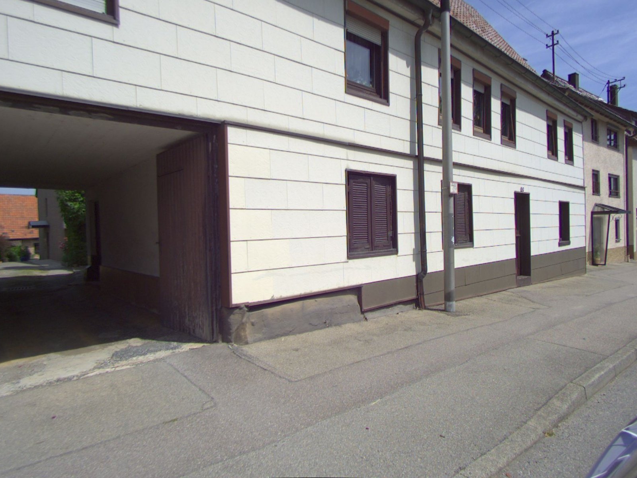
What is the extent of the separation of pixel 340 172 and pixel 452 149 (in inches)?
124

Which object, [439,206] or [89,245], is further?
[89,245]

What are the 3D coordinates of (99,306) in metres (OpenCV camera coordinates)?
(-3.86, 1.15, 6.96)

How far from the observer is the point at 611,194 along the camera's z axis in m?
19.1

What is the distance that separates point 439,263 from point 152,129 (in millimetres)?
5203

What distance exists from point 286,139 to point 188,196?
4.51 feet

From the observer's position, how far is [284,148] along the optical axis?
16.2ft

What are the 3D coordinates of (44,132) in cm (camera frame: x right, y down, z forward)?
(-313, -118, 449)

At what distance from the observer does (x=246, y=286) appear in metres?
4.54

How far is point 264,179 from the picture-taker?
15.5ft

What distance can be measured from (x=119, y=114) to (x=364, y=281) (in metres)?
3.79

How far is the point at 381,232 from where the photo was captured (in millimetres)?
6278

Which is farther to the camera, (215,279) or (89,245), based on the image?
(89,245)

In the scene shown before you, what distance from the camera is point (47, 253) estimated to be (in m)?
27.4

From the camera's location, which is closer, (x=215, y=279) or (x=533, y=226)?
(x=215, y=279)

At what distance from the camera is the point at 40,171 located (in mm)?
7092

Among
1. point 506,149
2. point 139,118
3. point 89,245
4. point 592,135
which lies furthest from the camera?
point 592,135

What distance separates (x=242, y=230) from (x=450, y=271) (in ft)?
12.4

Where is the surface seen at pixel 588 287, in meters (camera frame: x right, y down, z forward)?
(6.73, 1.17, 9.90)

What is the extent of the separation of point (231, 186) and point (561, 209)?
10905 mm

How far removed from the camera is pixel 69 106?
3.55 meters

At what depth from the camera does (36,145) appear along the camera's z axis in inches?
201

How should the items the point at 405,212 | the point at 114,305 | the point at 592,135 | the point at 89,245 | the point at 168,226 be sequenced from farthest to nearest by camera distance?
the point at 592,135
the point at 89,245
the point at 114,305
the point at 405,212
the point at 168,226
